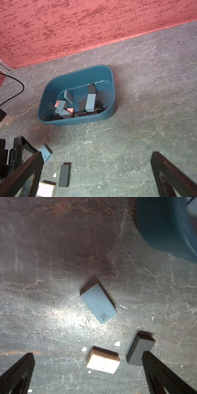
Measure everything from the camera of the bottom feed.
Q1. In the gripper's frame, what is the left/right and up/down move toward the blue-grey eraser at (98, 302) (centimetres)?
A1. right by 1.2 cm and up by 2.3 cm

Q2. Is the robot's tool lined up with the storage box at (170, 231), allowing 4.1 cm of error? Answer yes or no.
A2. no

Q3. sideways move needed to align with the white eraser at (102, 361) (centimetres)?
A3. right by 2.1 cm

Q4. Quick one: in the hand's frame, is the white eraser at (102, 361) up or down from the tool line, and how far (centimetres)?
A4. down by 6.1 cm

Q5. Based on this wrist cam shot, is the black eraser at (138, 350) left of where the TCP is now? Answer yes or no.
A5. no

